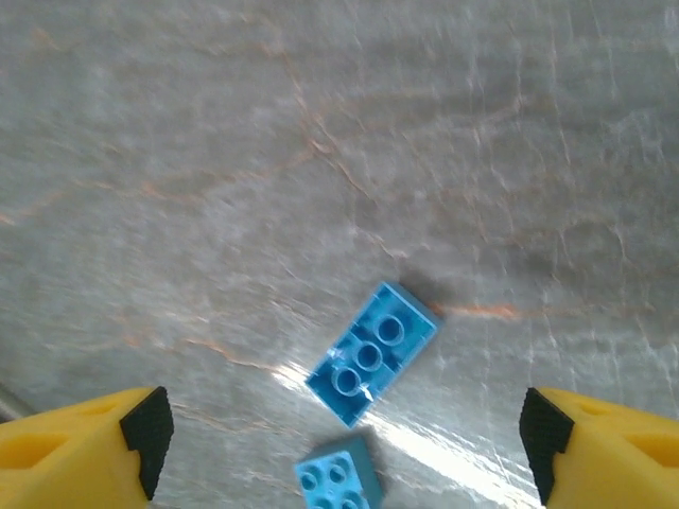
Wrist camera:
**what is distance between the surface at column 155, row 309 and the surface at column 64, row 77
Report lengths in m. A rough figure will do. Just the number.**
0.20

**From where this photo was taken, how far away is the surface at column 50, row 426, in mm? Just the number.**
71

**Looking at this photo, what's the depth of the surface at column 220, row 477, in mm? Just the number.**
243

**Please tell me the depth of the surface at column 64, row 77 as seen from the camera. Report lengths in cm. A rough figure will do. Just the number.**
32

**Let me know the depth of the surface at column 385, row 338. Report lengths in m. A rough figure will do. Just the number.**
0.19

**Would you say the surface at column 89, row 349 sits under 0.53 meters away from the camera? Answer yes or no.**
Yes.

